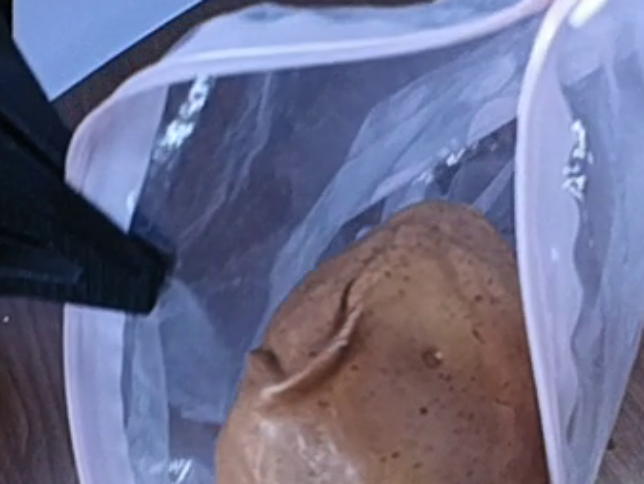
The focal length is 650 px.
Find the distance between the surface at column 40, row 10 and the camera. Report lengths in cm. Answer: 54.1 centimeters
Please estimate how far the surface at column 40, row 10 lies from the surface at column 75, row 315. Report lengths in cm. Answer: 50.8 centimeters
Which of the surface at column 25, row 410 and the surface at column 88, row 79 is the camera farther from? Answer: the surface at column 88, row 79
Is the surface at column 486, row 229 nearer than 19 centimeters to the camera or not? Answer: yes
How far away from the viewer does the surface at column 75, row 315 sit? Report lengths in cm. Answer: 14.0 centimeters
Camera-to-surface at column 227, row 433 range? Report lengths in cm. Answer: 8.6 centimeters
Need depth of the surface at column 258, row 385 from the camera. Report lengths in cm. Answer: 8.5 centimeters
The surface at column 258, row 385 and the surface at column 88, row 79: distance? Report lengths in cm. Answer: 57.5 centimeters
